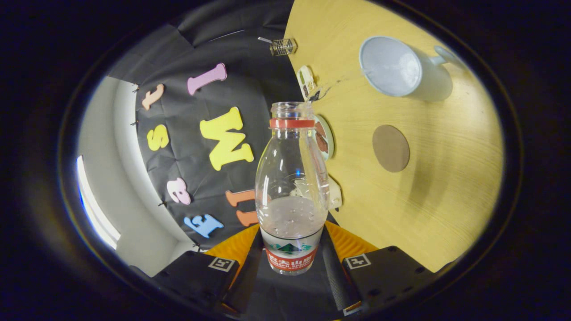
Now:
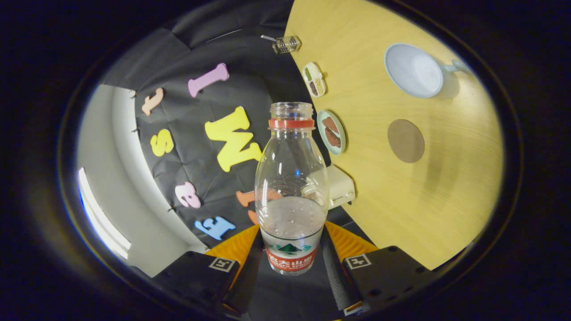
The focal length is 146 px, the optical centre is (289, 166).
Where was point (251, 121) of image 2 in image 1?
[244, 122]
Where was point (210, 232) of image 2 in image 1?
[199, 229]
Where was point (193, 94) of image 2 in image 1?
[192, 92]
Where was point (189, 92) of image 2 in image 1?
[188, 90]
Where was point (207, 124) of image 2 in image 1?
[202, 122]
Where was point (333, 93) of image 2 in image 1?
[323, 98]
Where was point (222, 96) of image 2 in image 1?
[219, 95]
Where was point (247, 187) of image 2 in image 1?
[237, 187]
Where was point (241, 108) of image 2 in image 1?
[235, 108]
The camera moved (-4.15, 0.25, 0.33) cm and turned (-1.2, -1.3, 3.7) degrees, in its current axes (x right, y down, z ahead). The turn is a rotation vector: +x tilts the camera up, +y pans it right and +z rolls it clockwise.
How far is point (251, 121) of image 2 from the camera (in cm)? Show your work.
In image 1: (244, 122)
Lens distortion: too large to triangulate
Depth: about 72.4 cm
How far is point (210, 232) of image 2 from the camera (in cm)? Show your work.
In image 1: (199, 229)
Lens distortion: too large to triangulate
Depth: about 98.0 cm
